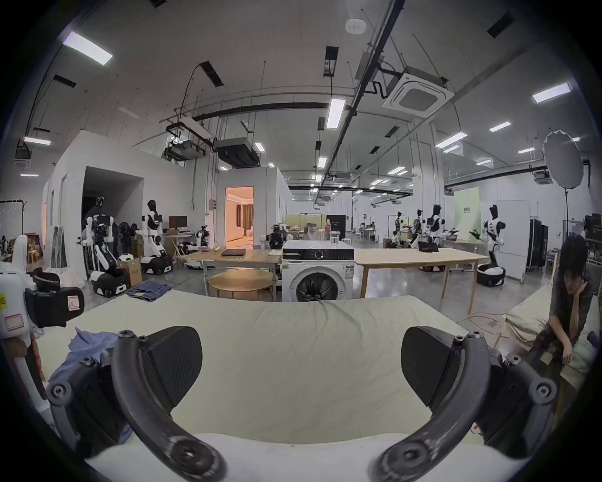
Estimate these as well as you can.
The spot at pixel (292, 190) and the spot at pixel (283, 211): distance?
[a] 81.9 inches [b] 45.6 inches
[b]
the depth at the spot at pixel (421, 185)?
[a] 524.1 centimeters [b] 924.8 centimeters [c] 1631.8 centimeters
[a]
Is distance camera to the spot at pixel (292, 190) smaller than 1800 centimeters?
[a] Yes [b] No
[a]
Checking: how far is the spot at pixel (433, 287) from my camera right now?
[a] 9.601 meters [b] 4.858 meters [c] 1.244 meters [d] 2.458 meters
[d]
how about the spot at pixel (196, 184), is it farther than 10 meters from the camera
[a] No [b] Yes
[a]
